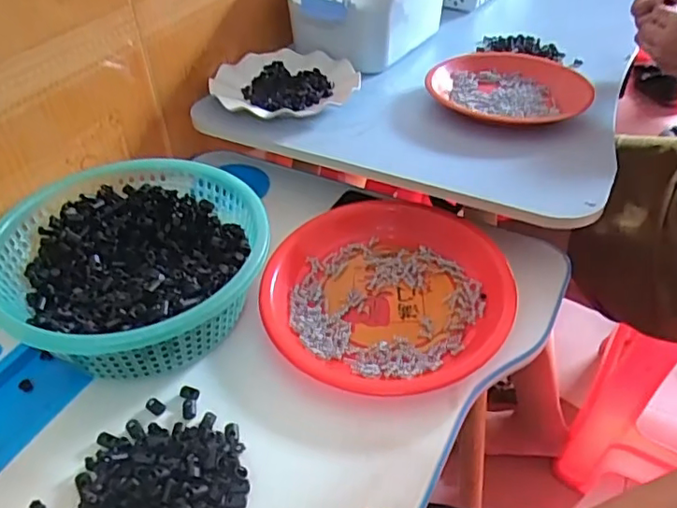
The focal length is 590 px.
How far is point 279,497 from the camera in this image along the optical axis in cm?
43.0

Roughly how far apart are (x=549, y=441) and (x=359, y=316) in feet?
2.508

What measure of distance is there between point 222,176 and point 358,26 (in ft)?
1.187

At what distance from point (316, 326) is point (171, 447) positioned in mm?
163

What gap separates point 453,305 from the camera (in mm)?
551

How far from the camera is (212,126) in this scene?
732mm

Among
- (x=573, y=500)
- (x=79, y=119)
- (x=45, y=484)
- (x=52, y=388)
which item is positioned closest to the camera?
(x=45, y=484)

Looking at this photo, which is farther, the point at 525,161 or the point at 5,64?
the point at 525,161

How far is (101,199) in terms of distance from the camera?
60.0 cm

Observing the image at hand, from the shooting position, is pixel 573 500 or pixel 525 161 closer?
pixel 525 161

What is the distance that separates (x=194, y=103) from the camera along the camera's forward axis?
76.7cm

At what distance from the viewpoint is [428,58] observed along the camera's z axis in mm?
942

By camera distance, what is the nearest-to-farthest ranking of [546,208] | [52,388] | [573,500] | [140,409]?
[140,409] < [52,388] < [546,208] < [573,500]

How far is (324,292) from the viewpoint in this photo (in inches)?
22.55

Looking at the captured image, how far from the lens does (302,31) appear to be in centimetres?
88.7

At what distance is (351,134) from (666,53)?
0.406 m

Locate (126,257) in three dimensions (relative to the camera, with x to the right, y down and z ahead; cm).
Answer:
(-20.9, 0.3, 58.0)

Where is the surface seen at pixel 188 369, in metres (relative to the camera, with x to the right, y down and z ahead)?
(-0.130, 0.100, 0.509)

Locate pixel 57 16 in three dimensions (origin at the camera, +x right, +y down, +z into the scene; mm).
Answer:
(-281, -238, 589)

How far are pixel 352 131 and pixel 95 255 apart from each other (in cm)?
32.0

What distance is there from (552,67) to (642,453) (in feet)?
2.088

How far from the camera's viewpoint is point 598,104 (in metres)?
0.781
